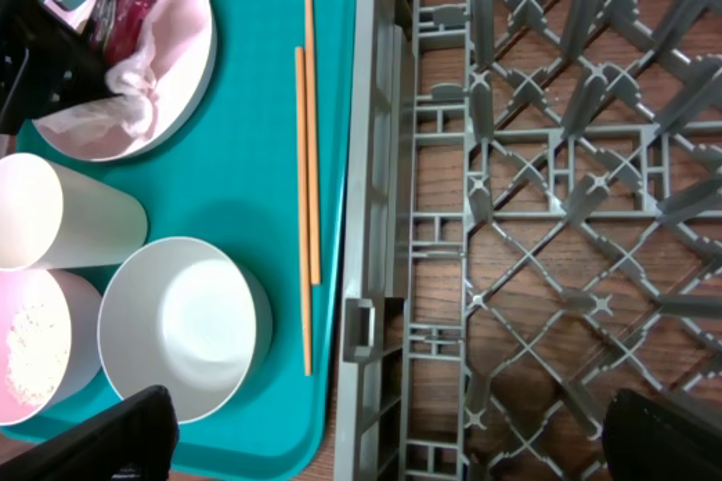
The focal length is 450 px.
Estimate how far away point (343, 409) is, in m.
0.205
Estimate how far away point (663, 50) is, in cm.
26.5
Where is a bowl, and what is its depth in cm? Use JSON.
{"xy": [187, 310], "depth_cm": 33.4}
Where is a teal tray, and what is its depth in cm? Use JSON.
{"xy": [212, 184], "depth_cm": 34.8}
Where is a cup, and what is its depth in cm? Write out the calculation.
Pixel: (51, 220)
Opposite edges: (58, 165), (58, 267)
Apparent size = 267 − 165 = 102 px
Real size ≈ 6.6 cm
Distance = focal length × real size ÷ apparent size = 450 × 6.6 ÷ 102 = 29.1 cm
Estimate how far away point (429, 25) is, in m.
0.301
